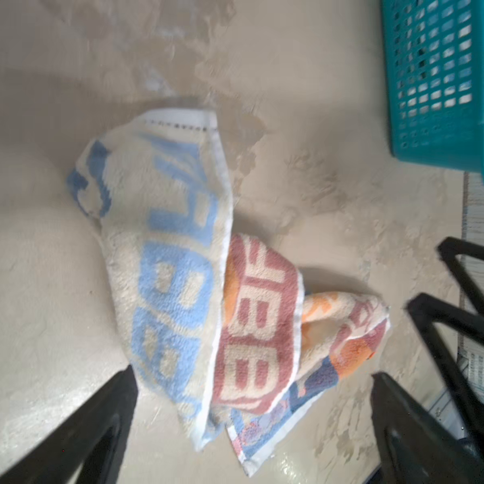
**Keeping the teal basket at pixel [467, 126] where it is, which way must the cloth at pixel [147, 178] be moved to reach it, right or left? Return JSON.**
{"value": "right"}

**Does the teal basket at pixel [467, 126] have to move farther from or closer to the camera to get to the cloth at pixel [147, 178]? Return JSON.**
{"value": "closer"}

